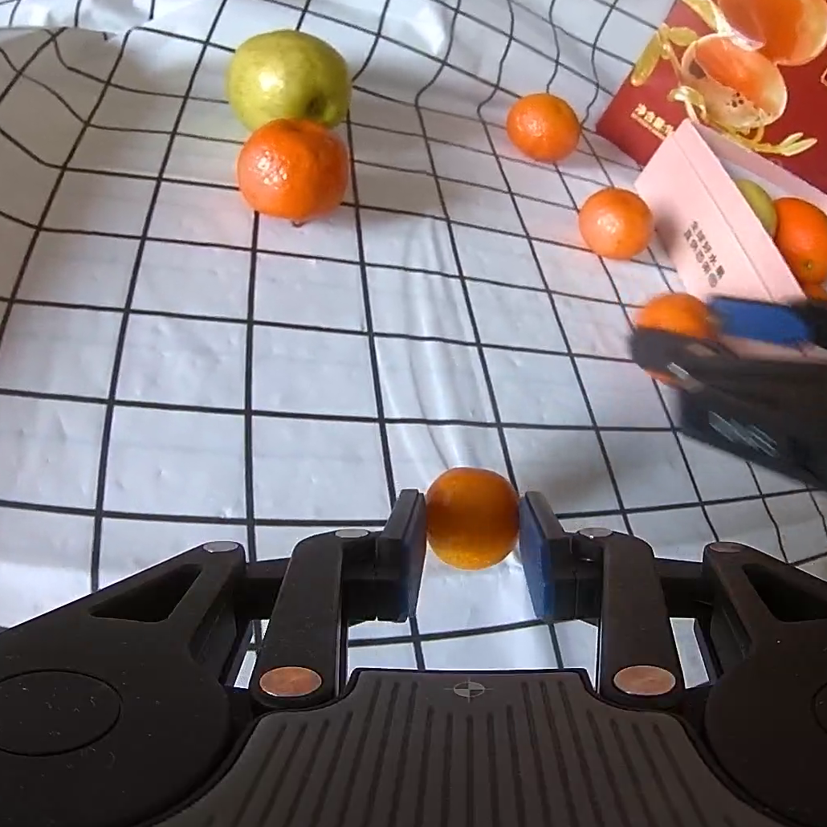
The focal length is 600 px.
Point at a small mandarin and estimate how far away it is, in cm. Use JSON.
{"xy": [470, 517], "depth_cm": 14.1}
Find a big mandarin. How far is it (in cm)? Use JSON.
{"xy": [292, 168], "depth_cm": 21.9}
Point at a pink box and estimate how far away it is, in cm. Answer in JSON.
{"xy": [706, 218], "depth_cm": 34.0}
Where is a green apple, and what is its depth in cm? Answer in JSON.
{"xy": [287, 78], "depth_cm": 24.1}
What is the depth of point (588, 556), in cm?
10.3
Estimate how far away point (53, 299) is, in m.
0.180
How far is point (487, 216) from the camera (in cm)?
31.4
